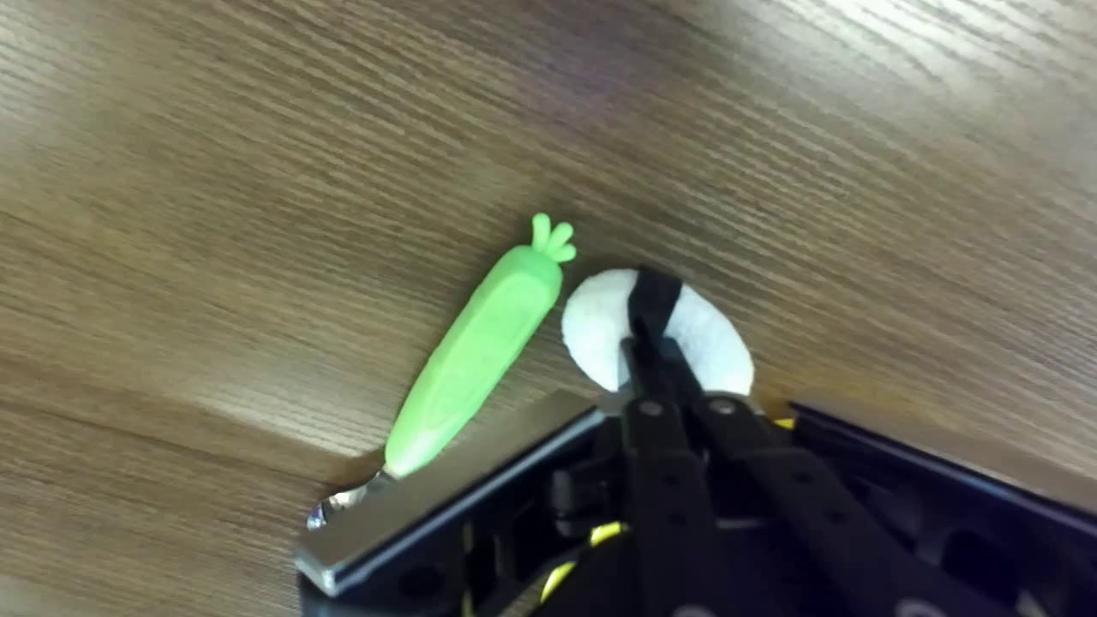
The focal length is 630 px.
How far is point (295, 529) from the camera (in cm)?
22.8
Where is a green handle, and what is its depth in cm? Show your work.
Position in the image: (475, 356)
Edge pixels: (392, 474), (566, 222)
Size in pixels = √((566 - 392)² + (474 - 222)²) = 306 px
Physical size ≈ 9.6 cm
Distance = focal length · physical size / size in pixels = 630 · 9.6 / 306 = 19.8 cm
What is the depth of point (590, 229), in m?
0.186
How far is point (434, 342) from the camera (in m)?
0.201
